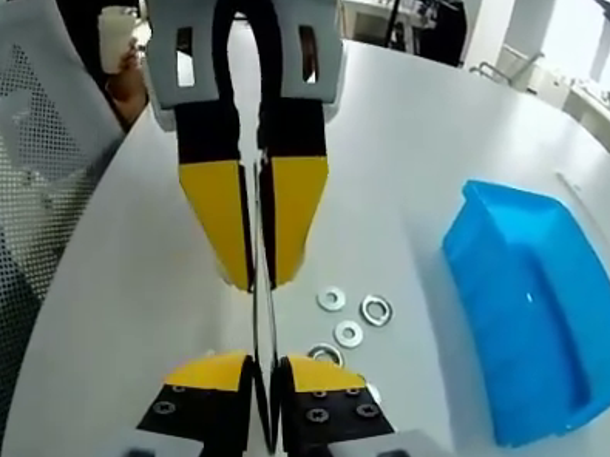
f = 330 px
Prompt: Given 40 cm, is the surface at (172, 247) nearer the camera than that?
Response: yep

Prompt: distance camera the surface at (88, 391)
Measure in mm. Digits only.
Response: 113

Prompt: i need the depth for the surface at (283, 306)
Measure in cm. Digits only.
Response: 17.2

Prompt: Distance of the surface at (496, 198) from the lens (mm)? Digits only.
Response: 205

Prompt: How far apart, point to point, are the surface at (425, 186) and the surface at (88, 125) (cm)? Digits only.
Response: 30.0

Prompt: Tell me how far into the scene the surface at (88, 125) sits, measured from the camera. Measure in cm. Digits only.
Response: 21.9

